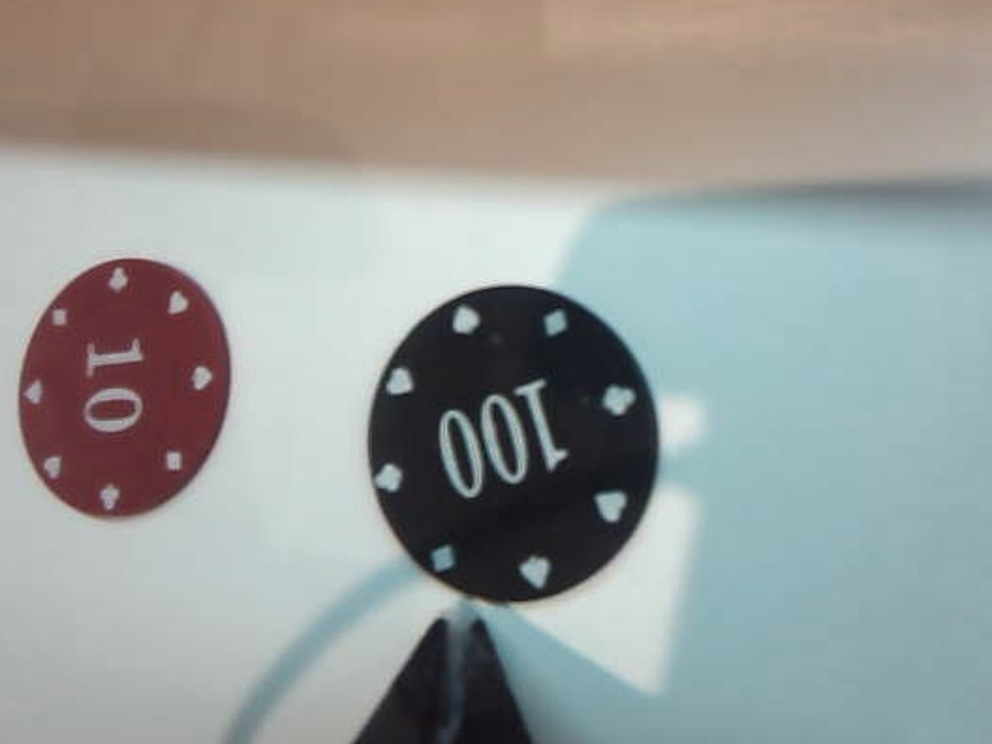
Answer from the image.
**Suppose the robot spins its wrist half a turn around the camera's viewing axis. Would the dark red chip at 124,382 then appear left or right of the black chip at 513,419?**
right

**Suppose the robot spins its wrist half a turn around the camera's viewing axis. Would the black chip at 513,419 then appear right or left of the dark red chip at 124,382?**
left

